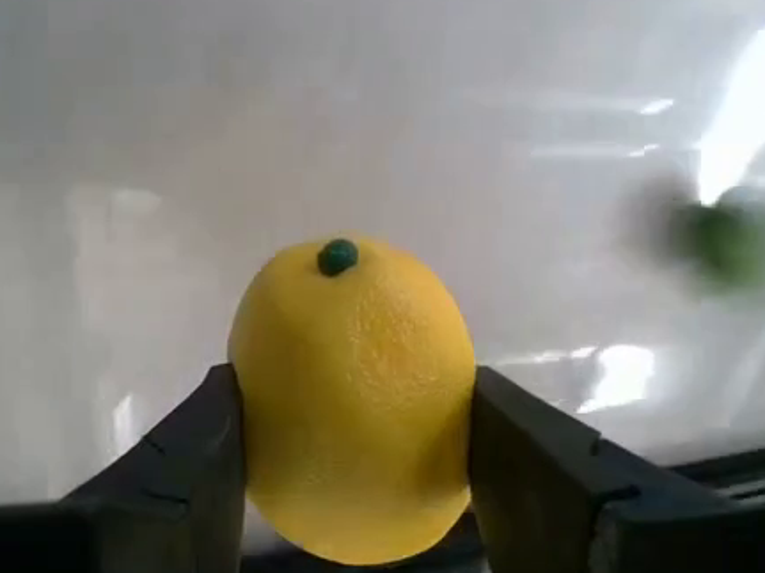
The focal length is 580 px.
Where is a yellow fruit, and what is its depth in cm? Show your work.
Position in the image: (348, 339)
Opposite edges: (335, 241), (381, 561)
Apparent size = sqrt((381 - 335)^2 + (561 - 241)^2) = 323 px
Physical size: about 5.2 cm
Depth = focal length * physical size / apparent size = 580 * 5.2 / 323 = 9.3 cm
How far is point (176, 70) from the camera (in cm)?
13.9
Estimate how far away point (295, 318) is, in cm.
9.0
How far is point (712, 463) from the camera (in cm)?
29.5
